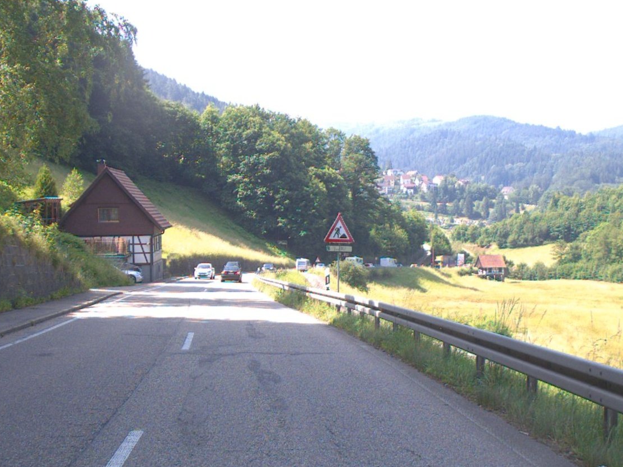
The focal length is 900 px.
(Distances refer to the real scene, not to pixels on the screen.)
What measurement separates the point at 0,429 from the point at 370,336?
1100 cm

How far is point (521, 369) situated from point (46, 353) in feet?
29.2

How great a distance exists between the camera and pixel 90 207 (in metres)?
69.1

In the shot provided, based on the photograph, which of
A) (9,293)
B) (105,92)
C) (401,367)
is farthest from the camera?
(105,92)

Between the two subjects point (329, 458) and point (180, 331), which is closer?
point (329, 458)

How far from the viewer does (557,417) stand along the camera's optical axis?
26.5 ft

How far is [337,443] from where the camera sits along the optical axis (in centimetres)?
769

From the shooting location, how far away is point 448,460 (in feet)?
23.2

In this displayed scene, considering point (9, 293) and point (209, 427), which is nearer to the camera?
point (209, 427)

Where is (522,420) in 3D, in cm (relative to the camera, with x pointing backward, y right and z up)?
(-872, 204, -172)

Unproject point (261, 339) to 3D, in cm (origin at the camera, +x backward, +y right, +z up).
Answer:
(-1811, -102, -203)

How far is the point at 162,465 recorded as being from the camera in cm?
674

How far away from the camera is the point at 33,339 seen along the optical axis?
57.9ft

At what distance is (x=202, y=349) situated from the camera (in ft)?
52.1

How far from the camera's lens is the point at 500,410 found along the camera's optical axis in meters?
9.43

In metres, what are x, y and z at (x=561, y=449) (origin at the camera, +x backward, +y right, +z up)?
(-7.45, 2.06, -1.71)

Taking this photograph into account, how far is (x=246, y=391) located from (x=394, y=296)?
25.2 ft

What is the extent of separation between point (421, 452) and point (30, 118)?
28.4 m

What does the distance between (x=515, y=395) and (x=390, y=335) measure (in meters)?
7.20

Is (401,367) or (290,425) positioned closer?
(290,425)

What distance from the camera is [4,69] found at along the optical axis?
31933 mm

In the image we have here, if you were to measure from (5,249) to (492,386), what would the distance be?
19.8 metres

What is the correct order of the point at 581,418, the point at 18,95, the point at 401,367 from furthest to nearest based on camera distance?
the point at 18,95
the point at 401,367
the point at 581,418
